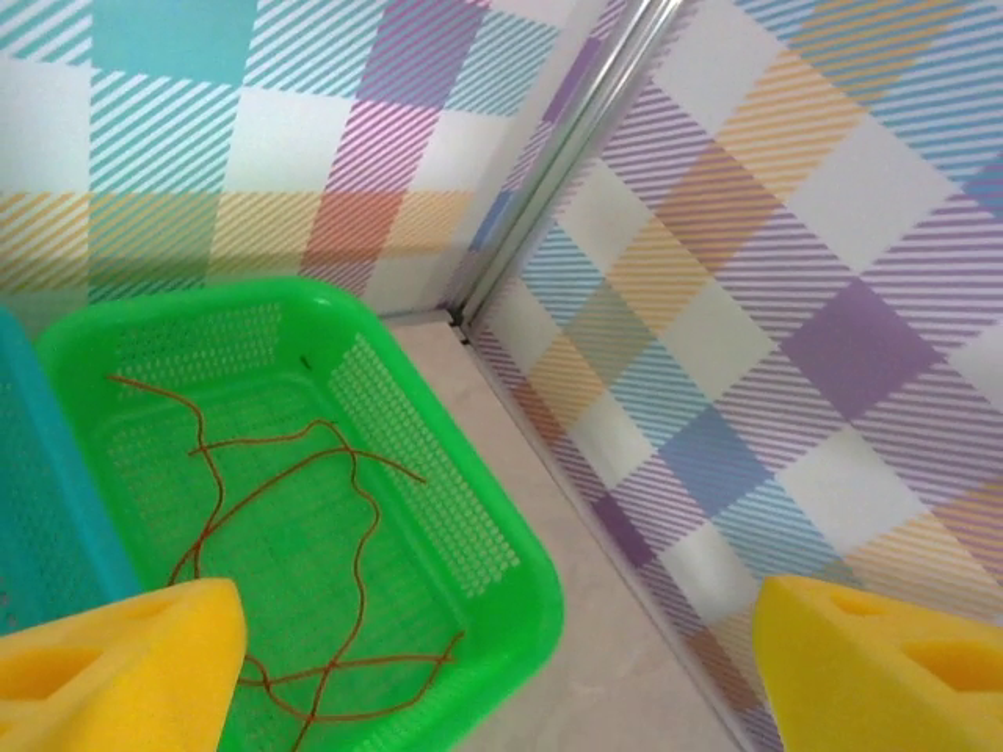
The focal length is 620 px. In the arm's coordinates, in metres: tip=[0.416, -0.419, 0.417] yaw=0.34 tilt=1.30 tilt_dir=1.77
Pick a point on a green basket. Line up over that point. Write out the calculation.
Green basket: pixel (516, 582)
Spot straight below the gripper: below the image
Error right in the image ≈ 0.178 m
Error up in the image ≈ 0.193 m
Image right, in the arm's axes = (cos(yaw), sin(yaw)) = (cos(0.34), sin(0.34)) = (0.943, 0.333)
Image up, in the arm's axes = (-sin(yaw), cos(yaw)) = (-0.333, 0.943)
Move = error right × image right + error up × image up = 0.178 × (0.943, 0.333) + 0.193 × (-0.333, 0.943) = (0.104, 0.241) m
Target = tip + move = (0.416, -0.419) + (0.104, 0.241) = (0.520, -0.178) m
Length of the move = √(0.104² + 0.241²) = 0.262 m
Already lined up (within 0.02 m)? 0.262 ≥ 0.02, so no
